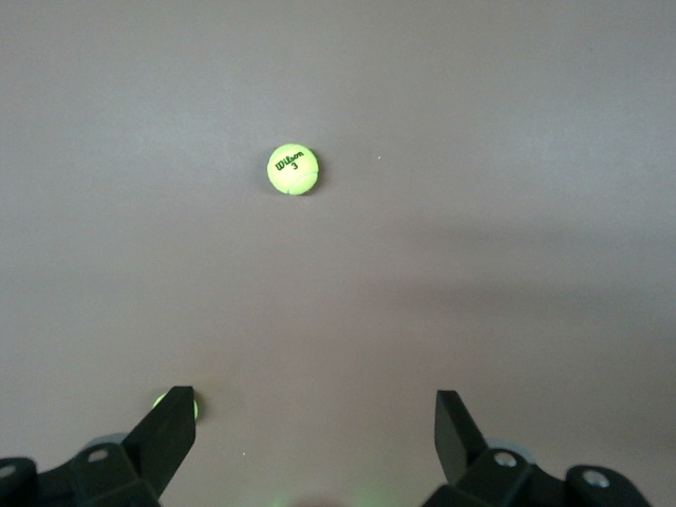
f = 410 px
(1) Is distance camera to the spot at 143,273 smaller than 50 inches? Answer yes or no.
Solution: yes
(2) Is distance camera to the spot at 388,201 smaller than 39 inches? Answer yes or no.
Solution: yes
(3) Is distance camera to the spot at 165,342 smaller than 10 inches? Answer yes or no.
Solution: no
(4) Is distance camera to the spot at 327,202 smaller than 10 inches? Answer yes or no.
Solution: no
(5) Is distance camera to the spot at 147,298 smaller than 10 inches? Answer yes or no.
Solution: no
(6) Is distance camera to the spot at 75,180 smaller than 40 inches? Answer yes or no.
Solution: yes
